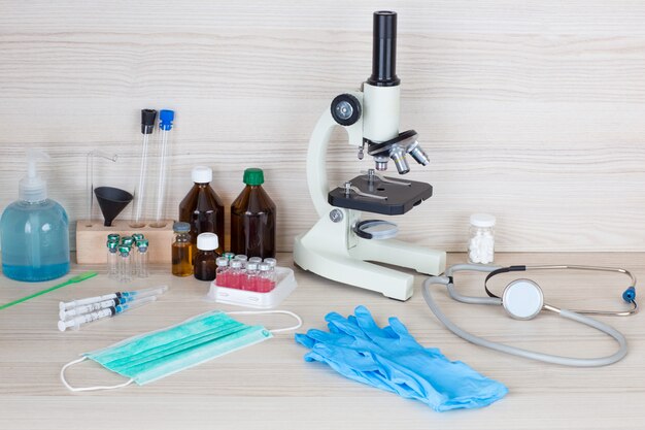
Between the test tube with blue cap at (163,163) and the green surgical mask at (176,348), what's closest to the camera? The green surgical mask
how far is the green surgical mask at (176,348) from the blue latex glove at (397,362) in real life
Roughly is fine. Roughly 25 cm
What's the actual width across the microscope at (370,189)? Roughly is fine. Roughly 15 cm
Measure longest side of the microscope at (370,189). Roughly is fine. Roughly 34 cm
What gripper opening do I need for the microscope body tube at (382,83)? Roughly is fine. Roughly 4 cm
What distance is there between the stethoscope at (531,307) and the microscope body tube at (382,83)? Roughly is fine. Roughly 32 cm
